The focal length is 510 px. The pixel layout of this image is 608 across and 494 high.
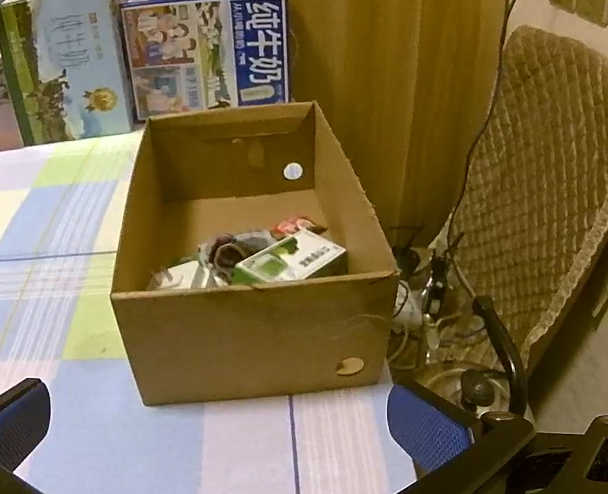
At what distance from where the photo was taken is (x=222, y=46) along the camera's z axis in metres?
0.802

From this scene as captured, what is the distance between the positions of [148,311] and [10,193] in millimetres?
495

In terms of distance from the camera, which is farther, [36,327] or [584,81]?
[584,81]

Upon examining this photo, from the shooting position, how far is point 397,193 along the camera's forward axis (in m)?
1.159

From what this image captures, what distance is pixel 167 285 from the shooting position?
17.38 inches

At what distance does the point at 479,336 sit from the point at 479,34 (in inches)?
23.47

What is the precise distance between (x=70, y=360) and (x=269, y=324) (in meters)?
0.220

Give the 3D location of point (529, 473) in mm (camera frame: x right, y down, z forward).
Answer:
(41, 39, 79)

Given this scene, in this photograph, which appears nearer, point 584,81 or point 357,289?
point 357,289

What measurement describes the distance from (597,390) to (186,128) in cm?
79.5

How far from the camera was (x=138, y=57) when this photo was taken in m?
0.796

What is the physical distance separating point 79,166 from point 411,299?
61.7 cm

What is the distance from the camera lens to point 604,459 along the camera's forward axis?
77 millimetres

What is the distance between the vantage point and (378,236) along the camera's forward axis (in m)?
0.413

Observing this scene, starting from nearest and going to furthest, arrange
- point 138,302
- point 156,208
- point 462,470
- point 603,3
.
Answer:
point 462,470, point 138,302, point 156,208, point 603,3

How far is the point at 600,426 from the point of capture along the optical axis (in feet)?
0.264

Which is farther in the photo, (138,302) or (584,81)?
(584,81)

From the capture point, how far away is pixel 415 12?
2.991 ft

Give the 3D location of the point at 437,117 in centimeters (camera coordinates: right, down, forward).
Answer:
(29.1, -27.5, 106.0)

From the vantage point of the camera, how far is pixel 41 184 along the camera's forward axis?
28.01 inches

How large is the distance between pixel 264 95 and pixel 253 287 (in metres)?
0.584

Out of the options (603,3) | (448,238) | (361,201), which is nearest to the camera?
(361,201)

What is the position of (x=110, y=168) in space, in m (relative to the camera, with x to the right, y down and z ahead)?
(-0.294, -0.123, 0.749)
